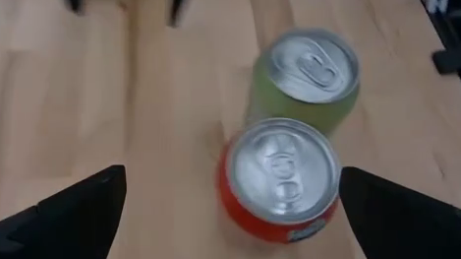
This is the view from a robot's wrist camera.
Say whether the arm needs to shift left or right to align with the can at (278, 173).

right

